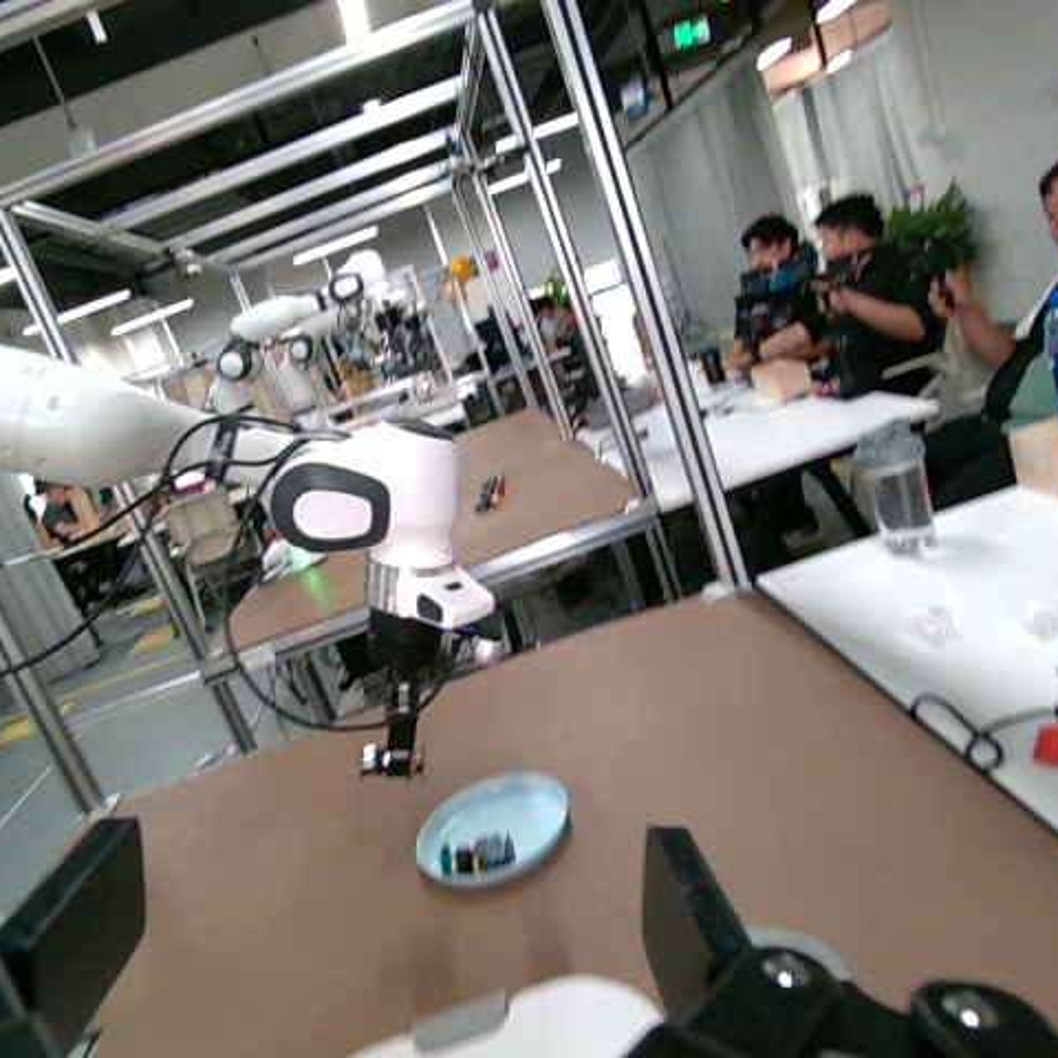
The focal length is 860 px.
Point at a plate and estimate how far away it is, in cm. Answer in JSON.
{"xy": [523, 805], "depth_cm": 102.4}
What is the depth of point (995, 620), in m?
1.061
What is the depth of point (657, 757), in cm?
104.1
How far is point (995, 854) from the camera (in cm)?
72.1
